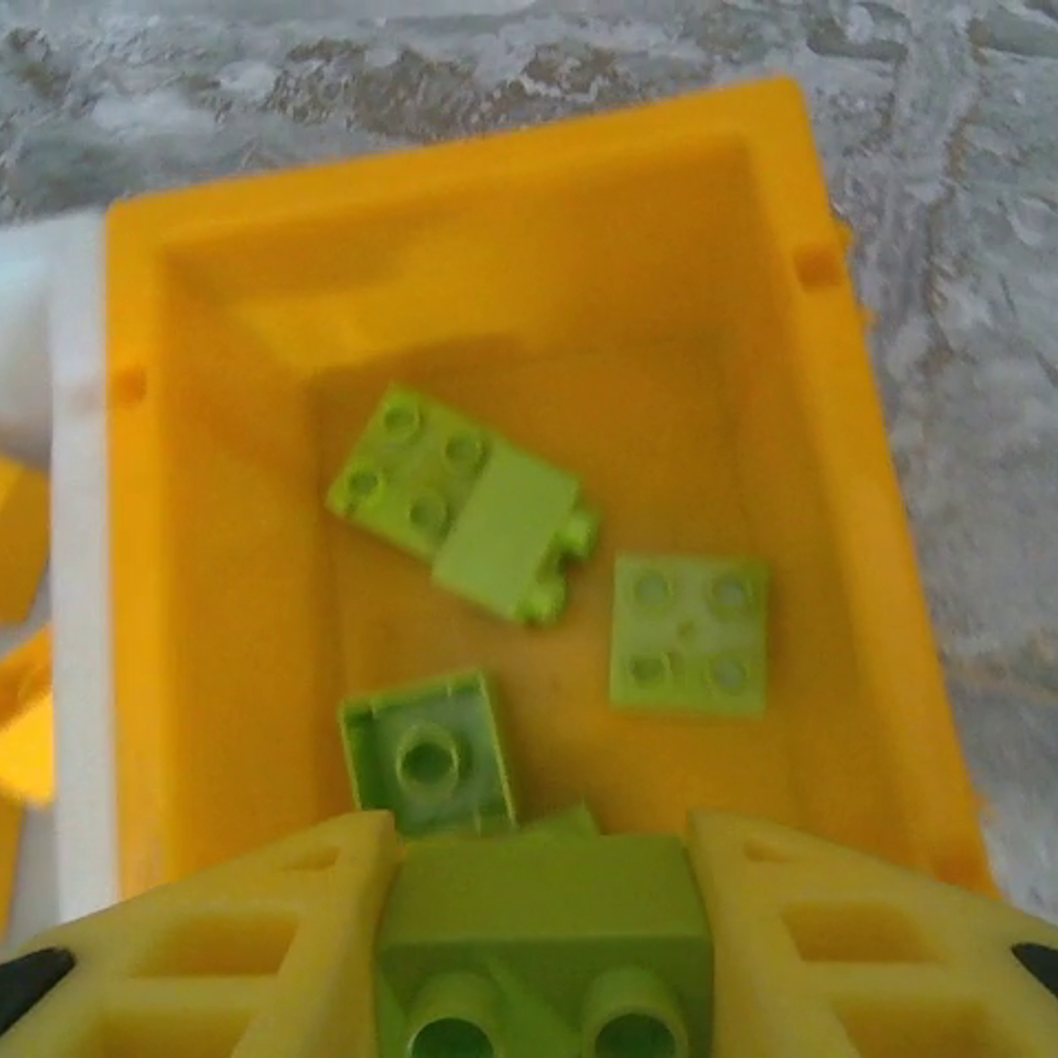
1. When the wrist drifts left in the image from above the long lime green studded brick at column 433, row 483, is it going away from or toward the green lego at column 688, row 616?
away from
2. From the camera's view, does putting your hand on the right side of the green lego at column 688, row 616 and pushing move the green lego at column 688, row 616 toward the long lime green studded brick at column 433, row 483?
yes
